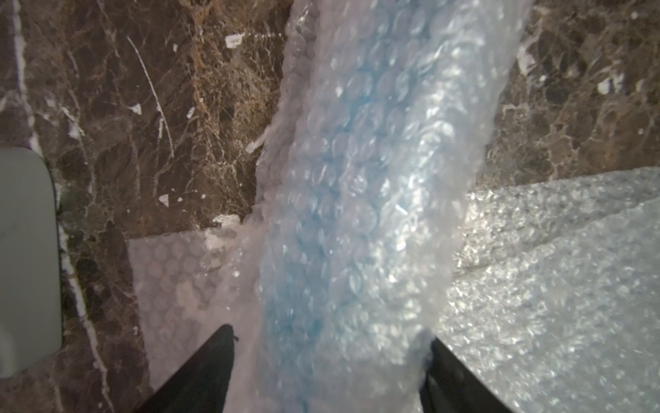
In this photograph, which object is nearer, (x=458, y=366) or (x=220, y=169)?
(x=458, y=366)

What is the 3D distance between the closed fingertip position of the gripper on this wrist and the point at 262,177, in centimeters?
8.5

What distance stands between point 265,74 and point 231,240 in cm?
9.3

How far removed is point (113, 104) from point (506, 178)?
23.3 centimetres

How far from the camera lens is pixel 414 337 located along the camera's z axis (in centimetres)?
7.2

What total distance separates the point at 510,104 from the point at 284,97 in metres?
0.130

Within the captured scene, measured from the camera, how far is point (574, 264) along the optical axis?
13.9cm

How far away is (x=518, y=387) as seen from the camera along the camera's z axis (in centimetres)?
14.6

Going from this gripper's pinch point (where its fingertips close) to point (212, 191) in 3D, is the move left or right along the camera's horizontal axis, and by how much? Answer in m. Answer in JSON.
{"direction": "left", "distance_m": 0.065}

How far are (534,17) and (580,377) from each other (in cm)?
20.4

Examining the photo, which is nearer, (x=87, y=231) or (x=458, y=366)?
(x=458, y=366)

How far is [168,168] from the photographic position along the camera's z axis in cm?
13.6

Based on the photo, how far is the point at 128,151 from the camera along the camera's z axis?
0.136 m

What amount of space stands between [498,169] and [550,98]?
0.153 ft

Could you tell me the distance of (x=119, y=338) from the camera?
146 mm

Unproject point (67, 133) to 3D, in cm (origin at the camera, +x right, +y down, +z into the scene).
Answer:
(-14.9, -4.0, 13.5)

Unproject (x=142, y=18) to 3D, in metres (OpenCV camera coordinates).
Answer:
(-0.101, -0.098, 0.129)

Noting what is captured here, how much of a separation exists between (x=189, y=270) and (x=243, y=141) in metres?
0.081

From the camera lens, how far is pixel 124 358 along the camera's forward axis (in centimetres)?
14.7

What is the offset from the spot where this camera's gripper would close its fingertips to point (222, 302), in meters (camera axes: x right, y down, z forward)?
(-0.062, 0.005, 0.048)

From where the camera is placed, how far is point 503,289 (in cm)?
14.0

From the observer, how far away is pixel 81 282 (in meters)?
0.143

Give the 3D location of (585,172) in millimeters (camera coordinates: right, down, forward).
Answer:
(155, -18, 136)

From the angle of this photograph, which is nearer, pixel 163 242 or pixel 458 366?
pixel 458 366

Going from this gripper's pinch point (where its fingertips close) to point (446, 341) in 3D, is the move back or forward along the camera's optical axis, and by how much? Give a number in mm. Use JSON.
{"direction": "forward", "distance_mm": 49}
